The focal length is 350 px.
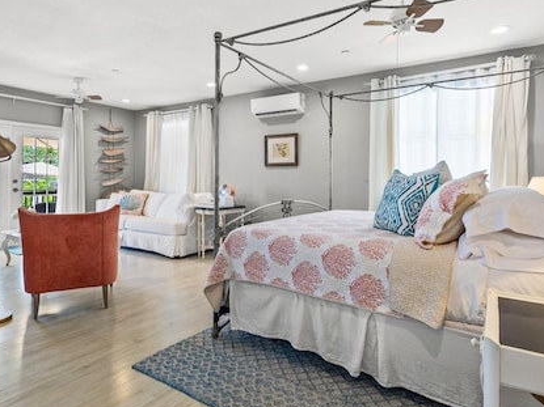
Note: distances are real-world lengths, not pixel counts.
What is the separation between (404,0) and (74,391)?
11.1 ft

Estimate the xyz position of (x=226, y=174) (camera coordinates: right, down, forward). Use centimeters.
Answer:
(-79, -53, 612)

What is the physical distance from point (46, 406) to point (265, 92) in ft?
15.6

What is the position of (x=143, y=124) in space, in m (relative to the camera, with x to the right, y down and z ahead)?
(-2.61, -1.63, 7.12)

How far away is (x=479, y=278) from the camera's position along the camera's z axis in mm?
1629

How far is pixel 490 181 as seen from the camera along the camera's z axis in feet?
12.4

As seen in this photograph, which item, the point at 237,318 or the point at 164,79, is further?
the point at 164,79

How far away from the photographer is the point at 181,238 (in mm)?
4982

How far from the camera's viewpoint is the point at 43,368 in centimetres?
216

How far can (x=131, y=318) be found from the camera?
2.89 metres

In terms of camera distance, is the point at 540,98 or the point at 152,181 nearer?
the point at 540,98

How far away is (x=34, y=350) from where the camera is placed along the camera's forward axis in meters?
2.38

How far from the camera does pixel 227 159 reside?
607cm

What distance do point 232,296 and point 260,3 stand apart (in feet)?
7.42

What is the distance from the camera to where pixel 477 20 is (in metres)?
2.97

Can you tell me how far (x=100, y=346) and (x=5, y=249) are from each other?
3102 mm

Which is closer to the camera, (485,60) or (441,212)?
(441,212)

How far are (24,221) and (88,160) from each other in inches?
162

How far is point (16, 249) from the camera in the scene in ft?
18.1

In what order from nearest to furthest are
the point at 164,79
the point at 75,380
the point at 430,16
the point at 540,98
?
the point at 75,380
the point at 430,16
the point at 540,98
the point at 164,79

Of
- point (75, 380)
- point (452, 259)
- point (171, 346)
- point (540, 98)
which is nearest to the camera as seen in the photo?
point (452, 259)

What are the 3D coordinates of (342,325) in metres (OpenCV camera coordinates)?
(0.41, 0.69, 2.06)

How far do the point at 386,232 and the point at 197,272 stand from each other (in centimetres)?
261
